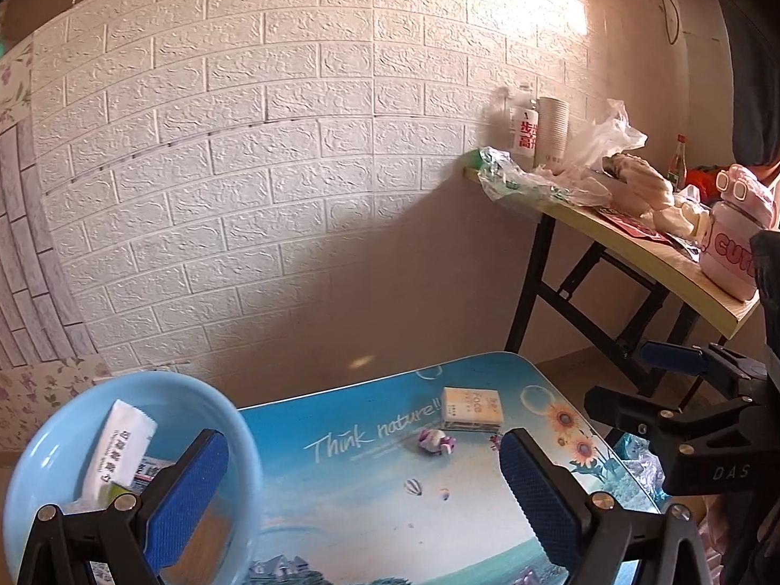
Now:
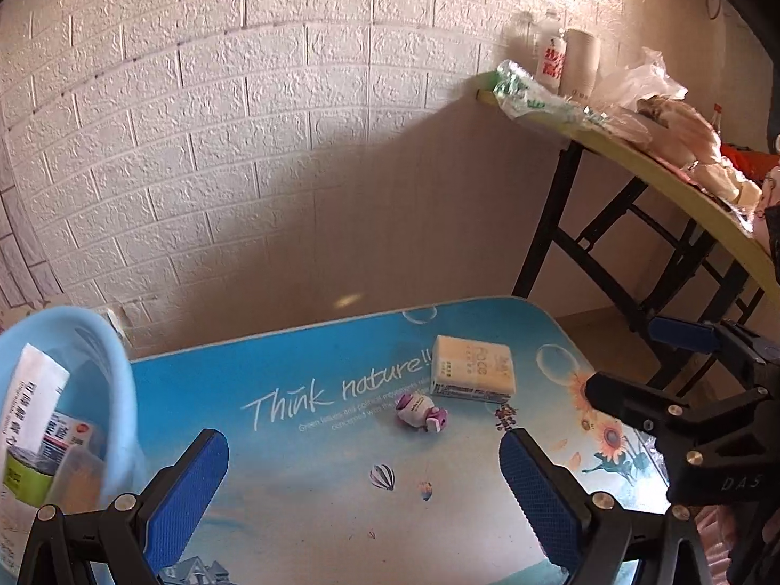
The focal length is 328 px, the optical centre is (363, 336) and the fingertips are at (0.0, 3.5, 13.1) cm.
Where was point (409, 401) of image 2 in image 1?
[427, 434]
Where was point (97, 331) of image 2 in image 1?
[206, 393]
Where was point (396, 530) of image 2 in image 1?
[427, 522]
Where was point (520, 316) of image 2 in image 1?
[508, 366]
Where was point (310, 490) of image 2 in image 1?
[362, 500]
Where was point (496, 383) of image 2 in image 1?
[489, 418]
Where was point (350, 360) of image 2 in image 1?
[381, 409]
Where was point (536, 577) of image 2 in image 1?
[536, 547]
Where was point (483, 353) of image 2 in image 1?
[478, 397]
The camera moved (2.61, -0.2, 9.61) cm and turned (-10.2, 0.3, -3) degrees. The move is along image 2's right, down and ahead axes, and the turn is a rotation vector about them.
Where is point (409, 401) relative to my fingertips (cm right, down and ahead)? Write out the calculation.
Same point in image 1: (427, 434)
Lens distortion: too large to triangulate
Depth by eye ≈ 22.3 cm
Right of the camera = (x - centre x) × depth / focal length = (409 - 363) × 22.3 / 328 = 3.1 cm
Down from the camera = (y - centre y) × depth / focal length = (401 - 336) × 22.3 / 328 = 4.4 cm
From the fingertips = (right, down, depth) - fingertips = (3.1, 4.4, 22.3) - (0.0, 3.5, 13.1) = (3.1, 0.9, 9.2) cm
Would the fingertips close on that exact spot? no
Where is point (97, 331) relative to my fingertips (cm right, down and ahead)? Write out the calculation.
Same point in image 1: (206, 393)
Lens distortion: too large to triangulate
Depth by eye ≈ 14.7 cm
Right of the camera ≈ -15.7 cm
Down from the camera ≈ -0.3 cm
From the fingertips = (right, down, depth) - fingertips = (-15.7, -0.3, 14.7) - (0.0, 3.5, 13.1) = (-15.7, -3.8, 1.6) cm
Would the fingertips close on that exact spot? no
